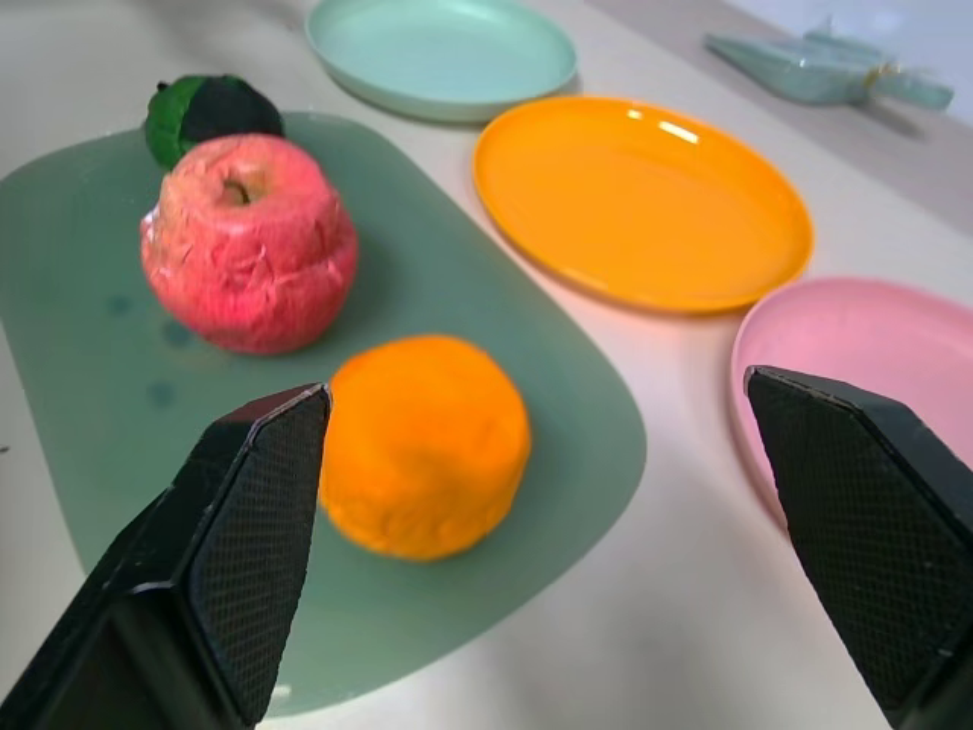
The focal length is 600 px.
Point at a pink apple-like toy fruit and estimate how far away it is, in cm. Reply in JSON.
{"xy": [248, 234], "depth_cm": 20.2}
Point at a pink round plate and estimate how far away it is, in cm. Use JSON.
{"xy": [893, 341], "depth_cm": 31.1}
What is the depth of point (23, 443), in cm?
21.0
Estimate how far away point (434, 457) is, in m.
0.172
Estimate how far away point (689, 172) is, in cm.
40.6
